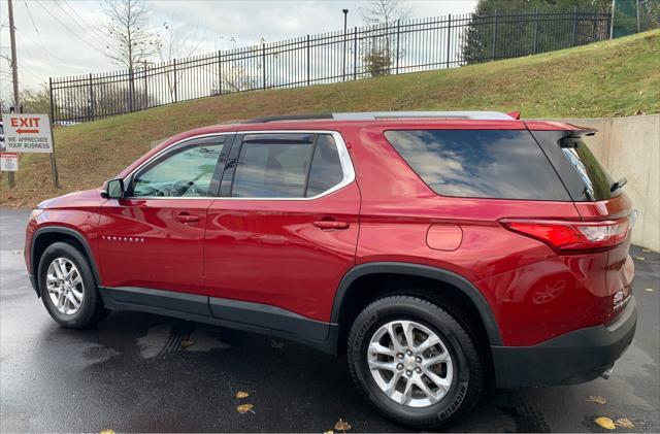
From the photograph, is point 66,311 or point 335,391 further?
point 66,311

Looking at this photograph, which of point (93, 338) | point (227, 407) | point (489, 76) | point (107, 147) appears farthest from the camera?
point (107, 147)

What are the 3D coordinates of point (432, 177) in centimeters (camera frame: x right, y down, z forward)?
(59, -23, 281)

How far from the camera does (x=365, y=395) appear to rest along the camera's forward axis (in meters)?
2.97

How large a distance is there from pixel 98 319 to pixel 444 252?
3.27m

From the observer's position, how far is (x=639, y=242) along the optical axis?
739 centimetres

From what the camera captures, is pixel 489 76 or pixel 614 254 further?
pixel 489 76

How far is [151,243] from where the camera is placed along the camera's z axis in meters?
3.72

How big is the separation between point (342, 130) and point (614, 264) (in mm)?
1728

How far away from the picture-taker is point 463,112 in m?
3.15

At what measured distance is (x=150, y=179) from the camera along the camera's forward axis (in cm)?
391

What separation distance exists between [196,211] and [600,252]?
2566 mm

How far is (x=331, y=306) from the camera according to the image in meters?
3.00

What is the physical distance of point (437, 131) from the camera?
2887 mm

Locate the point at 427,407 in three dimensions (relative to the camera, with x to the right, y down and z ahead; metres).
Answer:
(0.56, 1.10, 2.80)

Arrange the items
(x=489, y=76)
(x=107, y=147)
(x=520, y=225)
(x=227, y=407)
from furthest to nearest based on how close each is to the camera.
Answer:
(x=107, y=147) > (x=489, y=76) > (x=227, y=407) > (x=520, y=225)

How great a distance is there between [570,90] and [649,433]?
962cm

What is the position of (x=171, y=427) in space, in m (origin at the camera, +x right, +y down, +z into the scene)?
(-0.94, 1.25, 2.88)

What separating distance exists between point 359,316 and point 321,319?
26cm

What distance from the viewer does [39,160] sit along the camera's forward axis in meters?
16.4

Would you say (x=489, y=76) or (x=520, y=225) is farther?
(x=489, y=76)

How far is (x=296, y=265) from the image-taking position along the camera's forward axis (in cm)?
308

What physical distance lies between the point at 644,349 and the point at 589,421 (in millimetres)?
1451
